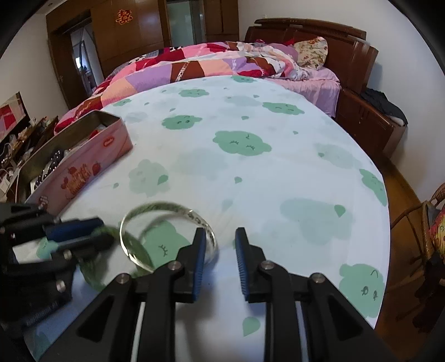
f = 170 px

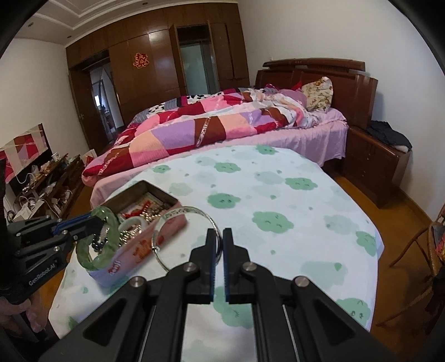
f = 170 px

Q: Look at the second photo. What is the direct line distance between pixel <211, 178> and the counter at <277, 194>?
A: 0.161 m
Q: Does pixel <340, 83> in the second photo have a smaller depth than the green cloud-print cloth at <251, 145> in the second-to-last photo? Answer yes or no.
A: No
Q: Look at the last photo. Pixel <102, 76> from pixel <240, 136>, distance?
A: 4.348 m
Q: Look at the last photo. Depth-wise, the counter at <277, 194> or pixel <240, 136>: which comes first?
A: The counter at <277, 194>
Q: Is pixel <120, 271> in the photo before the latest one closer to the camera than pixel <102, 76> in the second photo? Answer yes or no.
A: Yes
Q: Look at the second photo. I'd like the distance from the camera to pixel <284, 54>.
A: 1.735 m
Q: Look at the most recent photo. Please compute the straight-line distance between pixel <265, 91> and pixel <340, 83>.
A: 0.950 m
